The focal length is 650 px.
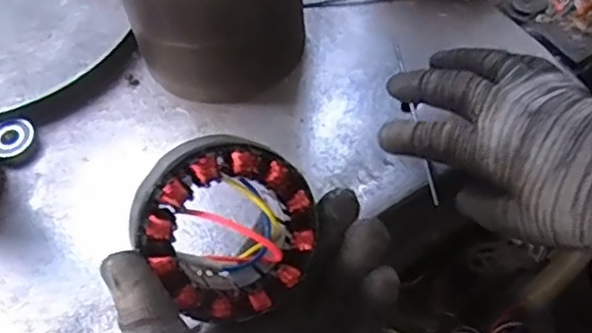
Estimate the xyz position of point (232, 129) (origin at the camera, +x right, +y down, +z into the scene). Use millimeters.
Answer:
(-47, -27, 481)

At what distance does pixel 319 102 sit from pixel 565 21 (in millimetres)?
295

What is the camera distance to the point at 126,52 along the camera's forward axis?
0.533 m

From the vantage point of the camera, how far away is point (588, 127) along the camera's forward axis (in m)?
0.377

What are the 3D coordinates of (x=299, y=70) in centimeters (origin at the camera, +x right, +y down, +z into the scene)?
(0.2, -7.5, 51.5)

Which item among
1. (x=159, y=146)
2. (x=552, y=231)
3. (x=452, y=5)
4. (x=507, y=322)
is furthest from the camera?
(x=507, y=322)

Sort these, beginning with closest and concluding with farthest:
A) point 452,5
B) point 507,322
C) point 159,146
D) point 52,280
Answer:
point 52,280, point 159,146, point 452,5, point 507,322

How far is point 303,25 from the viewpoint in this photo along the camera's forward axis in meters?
0.539

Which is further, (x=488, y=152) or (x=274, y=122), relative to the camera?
(x=274, y=122)

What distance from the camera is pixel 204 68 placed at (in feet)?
1.537

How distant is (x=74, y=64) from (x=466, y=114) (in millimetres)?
299

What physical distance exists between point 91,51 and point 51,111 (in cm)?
5.6

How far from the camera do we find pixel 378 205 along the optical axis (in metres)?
0.444

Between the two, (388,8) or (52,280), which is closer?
(52,280)

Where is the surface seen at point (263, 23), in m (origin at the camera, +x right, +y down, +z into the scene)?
(-0.023, -0.102, 0.469)

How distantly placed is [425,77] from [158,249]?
218 mm

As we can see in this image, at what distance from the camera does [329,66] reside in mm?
514

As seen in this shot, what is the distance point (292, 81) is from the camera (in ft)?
1.667

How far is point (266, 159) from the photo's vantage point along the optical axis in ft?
1.010

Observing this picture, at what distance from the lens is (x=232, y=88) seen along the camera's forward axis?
0.484m

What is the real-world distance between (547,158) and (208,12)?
230 millimetres

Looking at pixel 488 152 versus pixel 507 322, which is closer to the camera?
pixel 488 152
